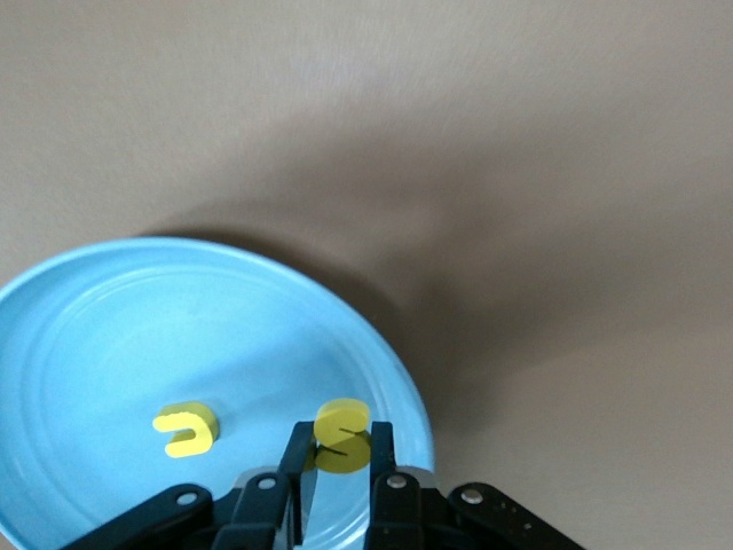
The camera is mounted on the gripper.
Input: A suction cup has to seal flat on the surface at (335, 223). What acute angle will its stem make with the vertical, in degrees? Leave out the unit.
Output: 0
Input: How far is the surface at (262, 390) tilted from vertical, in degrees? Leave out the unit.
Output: 89
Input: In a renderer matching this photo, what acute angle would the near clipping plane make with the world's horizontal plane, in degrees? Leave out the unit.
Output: 19
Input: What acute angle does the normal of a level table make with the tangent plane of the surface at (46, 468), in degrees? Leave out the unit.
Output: 70
